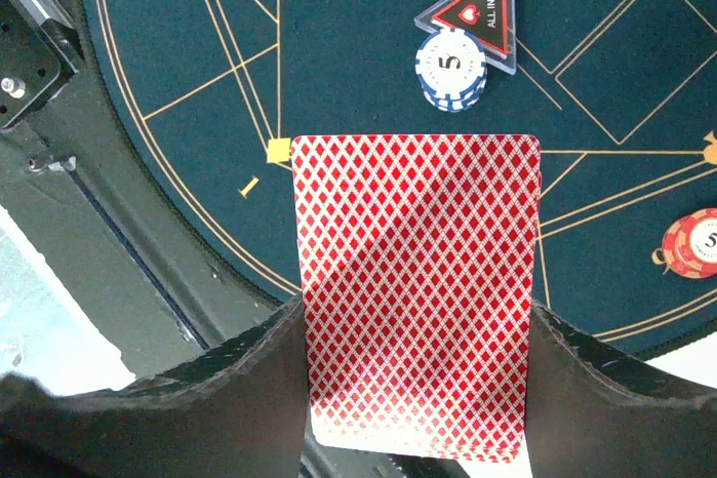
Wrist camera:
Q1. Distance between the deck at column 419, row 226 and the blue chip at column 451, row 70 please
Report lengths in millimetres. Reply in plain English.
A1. Just about 172 mm.

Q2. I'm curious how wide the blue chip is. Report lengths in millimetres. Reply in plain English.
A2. I'd say 39 mm.

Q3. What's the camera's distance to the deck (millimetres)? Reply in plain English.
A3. Its depth is about 114 mm.

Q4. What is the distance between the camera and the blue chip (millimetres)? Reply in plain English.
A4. Roughly 255 mm from the viewpoint.

